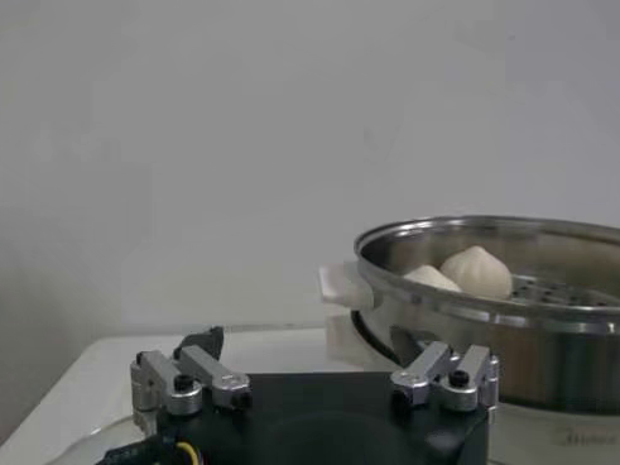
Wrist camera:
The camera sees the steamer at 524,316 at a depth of 26.6 cm.
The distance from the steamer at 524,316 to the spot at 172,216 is 54.2 cm.
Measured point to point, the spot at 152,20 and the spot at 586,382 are 65.8 cm apart.
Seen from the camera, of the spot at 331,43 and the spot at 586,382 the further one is the spot at 331,43.
